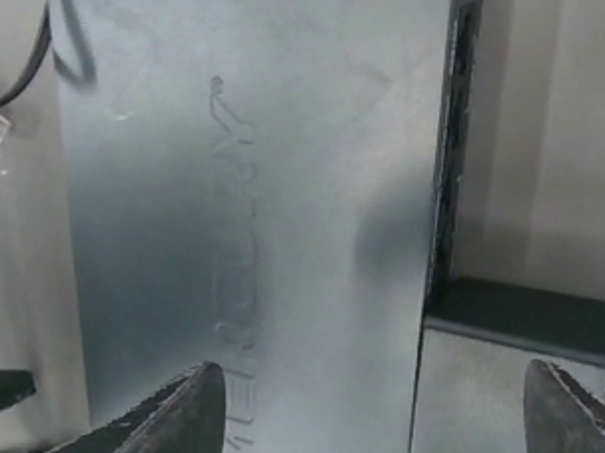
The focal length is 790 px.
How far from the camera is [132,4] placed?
7.43 inches

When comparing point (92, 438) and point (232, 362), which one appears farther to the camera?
point (232, 362)

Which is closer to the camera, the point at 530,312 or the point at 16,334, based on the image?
the point at 530,312

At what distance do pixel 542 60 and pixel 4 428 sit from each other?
23.4 centimetres

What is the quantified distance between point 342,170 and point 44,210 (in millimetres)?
120

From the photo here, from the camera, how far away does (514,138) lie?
0.182 metres

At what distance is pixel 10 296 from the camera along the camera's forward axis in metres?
0.274

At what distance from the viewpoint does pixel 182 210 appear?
0.199 meters

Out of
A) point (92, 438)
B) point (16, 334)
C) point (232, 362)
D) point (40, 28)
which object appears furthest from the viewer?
point (16, 334)

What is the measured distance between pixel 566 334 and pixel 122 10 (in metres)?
0.126

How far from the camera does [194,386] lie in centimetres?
12.7

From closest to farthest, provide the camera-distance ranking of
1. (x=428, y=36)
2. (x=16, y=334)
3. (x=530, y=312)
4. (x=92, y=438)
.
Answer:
(x=92, y=438) < (x=428, y=36) < (x=530, y=312) < (x=16, y=334)

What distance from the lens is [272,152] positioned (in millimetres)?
183

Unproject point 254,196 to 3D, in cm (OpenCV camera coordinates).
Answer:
(-1.1, -0.7, 18.8)

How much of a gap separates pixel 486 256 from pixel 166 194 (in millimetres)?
81

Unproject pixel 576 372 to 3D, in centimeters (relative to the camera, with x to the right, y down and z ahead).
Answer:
(5.9, 3.1, 16.2)

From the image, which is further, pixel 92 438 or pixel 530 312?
pixel 530 312

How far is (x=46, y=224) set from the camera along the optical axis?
0.257 m

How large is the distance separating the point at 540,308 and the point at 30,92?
0.160 meters

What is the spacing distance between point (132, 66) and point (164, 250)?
4.6 cm

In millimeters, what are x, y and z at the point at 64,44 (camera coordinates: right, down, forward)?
(-57, -44, 200)

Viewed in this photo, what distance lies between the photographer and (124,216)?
0.207 metres

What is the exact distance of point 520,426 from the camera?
17.3 centimetres
